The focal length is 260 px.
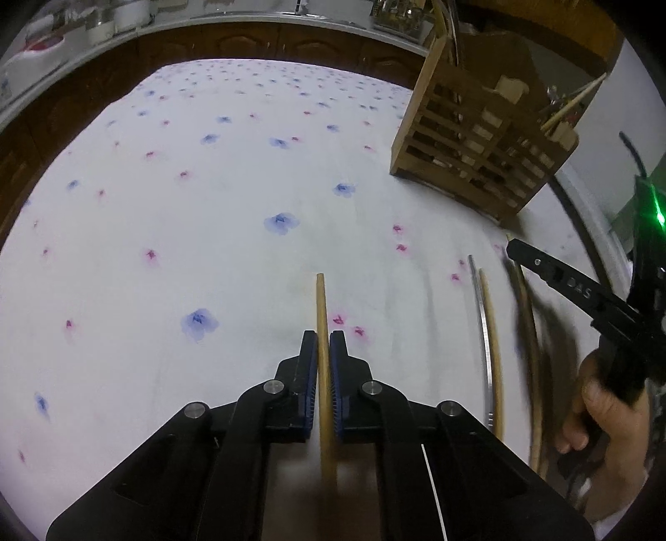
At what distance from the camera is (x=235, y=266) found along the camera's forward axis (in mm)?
139

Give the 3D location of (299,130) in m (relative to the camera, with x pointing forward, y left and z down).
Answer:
(0.222, 0.021, -0.139)

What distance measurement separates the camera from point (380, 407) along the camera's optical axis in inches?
2.76

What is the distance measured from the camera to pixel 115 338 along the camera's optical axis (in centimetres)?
10.2

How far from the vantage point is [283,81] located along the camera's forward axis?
28.9cm

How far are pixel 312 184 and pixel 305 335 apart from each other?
0.381ft

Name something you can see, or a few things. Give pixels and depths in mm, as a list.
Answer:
- wooden chopstick (321, 308): 135 mm
- metal chopstick (485, 333): 151 mm
- floral cloth (208, 207): 155 mm

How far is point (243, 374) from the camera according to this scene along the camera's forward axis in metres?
0.112

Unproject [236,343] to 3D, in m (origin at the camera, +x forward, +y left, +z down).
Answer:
(0.119, 0.042, 0.034)

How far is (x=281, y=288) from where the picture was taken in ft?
0.456

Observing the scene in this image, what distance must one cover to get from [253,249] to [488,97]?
20.1cm

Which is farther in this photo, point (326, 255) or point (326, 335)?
point (326, 255)

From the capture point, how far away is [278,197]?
0.171 metres

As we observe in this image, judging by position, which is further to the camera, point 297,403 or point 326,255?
point 326,255

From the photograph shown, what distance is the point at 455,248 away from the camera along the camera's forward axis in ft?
0.606

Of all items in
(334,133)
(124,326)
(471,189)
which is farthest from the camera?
(334,133)

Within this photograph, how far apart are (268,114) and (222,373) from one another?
0.246 m

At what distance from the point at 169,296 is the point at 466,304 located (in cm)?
18.9
